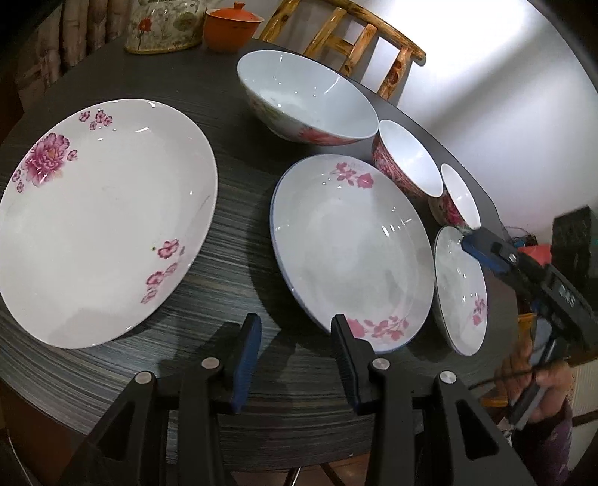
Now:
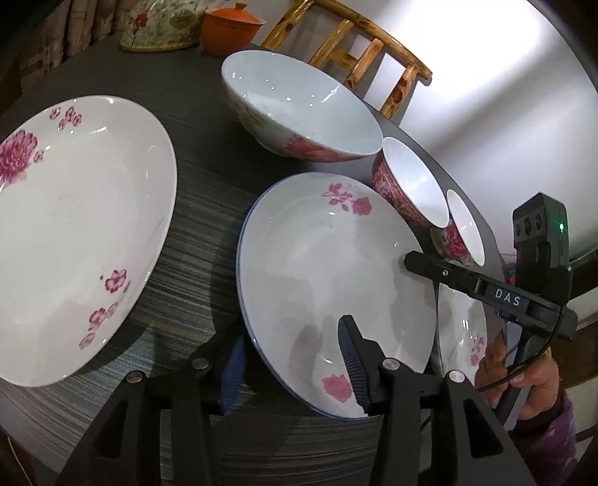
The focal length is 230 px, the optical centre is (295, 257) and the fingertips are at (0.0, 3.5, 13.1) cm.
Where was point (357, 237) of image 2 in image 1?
[362, 207]
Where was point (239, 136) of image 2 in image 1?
[255, 126]
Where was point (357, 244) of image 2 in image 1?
[362, 213]
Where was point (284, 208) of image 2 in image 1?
[302, 185]
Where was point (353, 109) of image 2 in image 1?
[352, 98]
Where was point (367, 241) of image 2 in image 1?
[371, 210]
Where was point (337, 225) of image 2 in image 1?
[345, 197]
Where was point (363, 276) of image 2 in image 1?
[369, 241]
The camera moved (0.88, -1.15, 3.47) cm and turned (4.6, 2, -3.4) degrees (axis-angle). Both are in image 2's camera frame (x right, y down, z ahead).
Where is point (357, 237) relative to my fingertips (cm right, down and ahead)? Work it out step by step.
Match in image 1: (362, 207)
Lens distortion: small
Corrected for the turn = (362, 207) rotated by (-4.6, -2, 3.4) degrees = (355, 230)
Disparity in y = 230 - 237 = -7 px, too small to triangulate
Estimated depth ≈ 17.7 cm
Right of the camera ≈ 5.0 cm
Down from the camera ≈ -1.6 cm
Offset = (right, down, depth) - fingertips = (5.0, -1.6, 17.7) - (0.0, 3.5, 13.1) = (5.0, -5.1, 4.6) cm
Would the fingertips close on that exact spot? no
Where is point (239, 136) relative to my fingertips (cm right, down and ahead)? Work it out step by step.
Match in image 1: (255, 126)
Lens distortion: too large to triangulate
Estimated depth ≈ 17.7 cm
Right of the camera ≈ -4.9 cm
Down from the camera ≈ -10.7 cm
Offset = (right, down, depth) - fingertips = (-4.9, -10.7, 17.7) - (0.0, 3.5, 13.1) = (-4.9, -14.2, 4.6) cm
Would the fingertips close on that exact spot? no
